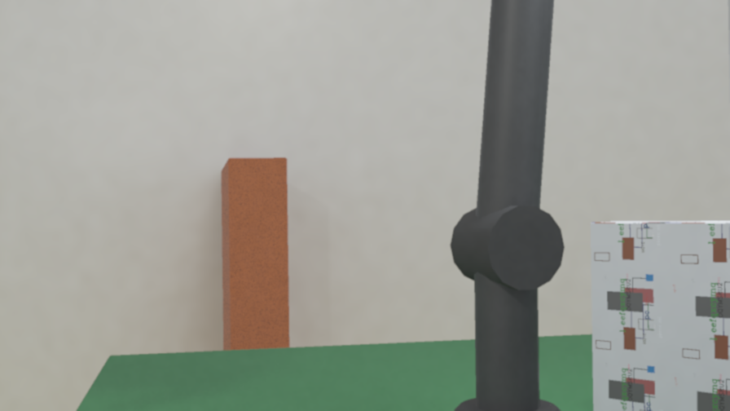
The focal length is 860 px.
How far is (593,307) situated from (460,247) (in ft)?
0.362

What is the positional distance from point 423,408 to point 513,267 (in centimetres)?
23.6

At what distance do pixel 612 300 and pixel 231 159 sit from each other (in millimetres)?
2176

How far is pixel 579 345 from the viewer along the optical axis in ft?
3.760

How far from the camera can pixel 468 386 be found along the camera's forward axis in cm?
89.1

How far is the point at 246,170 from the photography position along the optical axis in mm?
2675

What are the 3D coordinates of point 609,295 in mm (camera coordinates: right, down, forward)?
(165, 61, 581)

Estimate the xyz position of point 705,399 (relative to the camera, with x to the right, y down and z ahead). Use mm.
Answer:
(213, 121, 538)

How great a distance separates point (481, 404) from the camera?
63.6 centimetres

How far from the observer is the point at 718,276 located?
0.533 metres

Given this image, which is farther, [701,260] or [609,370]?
[609,370]

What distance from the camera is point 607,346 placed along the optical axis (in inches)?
22.93

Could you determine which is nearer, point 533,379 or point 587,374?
point 533,379

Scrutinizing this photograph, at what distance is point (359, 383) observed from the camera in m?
0.912

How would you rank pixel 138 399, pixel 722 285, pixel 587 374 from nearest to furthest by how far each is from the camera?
pixel 722 285 → pixel 138 399 → pixel 587 374

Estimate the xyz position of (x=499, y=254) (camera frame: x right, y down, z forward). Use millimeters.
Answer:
(95, 34, 608)

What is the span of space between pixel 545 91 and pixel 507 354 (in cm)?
19.5

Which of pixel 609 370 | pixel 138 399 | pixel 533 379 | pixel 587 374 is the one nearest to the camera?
pixel 609 370

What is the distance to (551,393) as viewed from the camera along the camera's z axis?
33.48 inches

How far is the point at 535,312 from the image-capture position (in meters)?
0.633

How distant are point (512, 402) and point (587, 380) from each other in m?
0.320

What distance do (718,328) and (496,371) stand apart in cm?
16.0

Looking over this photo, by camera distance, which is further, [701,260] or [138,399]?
[138,399]
